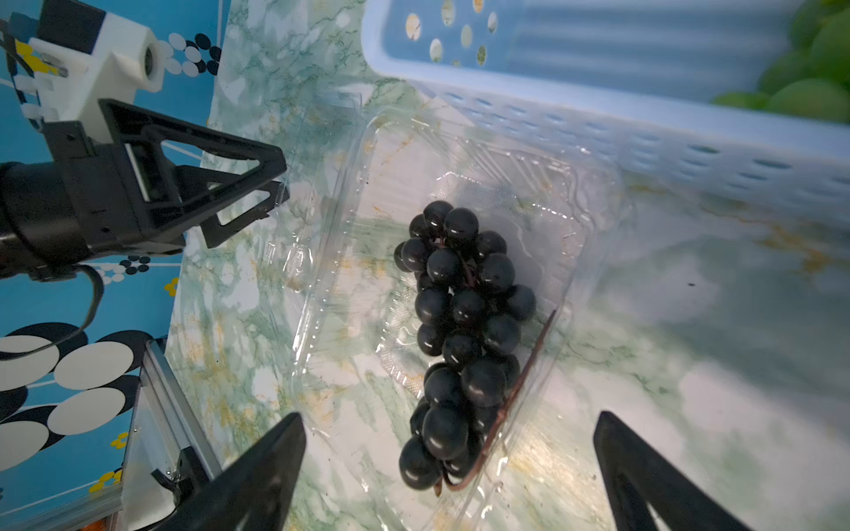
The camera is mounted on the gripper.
Along the gripper's pointing direction, how far is the fingertip plane from the lid at x=313, y=284?
A. 15.8 centimeters
B. 8.8 centimeters
=> A. 15.8 centimeters
The lid at x=313, y=284, relative to the gripper: left side or right side?
A. left
B. right
=> A. left
